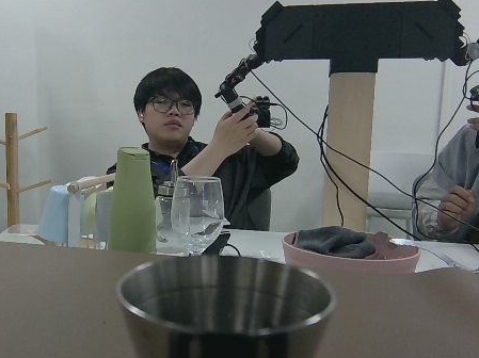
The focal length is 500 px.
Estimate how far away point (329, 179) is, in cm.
114.3
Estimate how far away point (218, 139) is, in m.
1.308
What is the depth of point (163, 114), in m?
1.428
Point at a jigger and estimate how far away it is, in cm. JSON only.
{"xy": [229, 339], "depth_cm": 15.9}
